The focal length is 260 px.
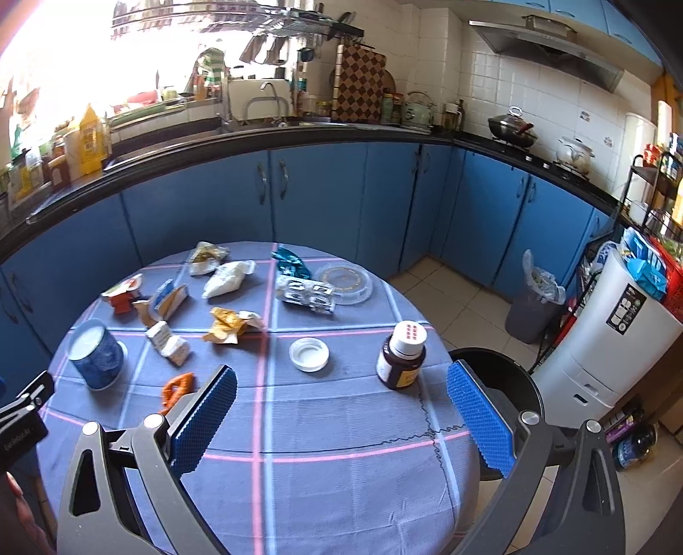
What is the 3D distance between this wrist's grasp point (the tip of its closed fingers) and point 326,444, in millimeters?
130

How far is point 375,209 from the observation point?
1.009m

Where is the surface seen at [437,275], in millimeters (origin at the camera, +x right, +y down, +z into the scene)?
(579, -85, 1504)

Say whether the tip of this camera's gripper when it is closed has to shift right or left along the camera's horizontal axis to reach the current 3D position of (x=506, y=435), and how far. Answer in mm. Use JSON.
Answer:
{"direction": "right", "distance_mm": 49}

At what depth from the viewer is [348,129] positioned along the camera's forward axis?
712 millimetres

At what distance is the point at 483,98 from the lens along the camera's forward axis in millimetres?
1281

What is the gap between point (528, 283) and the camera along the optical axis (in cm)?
98.8

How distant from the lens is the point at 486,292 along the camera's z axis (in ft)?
4.628

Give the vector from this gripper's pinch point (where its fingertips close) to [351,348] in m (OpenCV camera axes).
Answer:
(0.010, 0.031, 0.169)

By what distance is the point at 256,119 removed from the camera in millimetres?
882

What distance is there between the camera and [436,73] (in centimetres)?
120.4

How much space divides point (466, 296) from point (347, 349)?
4.202ft

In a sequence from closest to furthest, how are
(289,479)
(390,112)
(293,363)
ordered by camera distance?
(289,479)
(293,363)
(390,112)

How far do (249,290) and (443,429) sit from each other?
1.013ft

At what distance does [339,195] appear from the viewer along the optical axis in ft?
2.730

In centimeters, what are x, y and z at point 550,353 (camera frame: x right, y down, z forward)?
(85.2, 25.8, 79.2)

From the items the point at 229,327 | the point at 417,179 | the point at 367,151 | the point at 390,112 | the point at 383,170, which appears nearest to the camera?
the point at 229,327

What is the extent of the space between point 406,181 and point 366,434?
107.5 cm

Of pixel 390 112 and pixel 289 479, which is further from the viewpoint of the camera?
pixel 390 112

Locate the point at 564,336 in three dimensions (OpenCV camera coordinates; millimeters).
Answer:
(846, 178, 718)

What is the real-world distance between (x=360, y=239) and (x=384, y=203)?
7.40 inches

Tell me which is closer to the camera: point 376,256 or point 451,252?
point 376,256

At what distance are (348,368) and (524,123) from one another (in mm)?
1571

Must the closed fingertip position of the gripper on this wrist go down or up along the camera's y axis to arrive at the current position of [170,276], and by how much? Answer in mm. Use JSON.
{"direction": "up", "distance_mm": 60}

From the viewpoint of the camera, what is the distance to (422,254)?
5.097ft

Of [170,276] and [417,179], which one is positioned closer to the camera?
[170,276]

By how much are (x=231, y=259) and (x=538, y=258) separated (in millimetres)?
1401
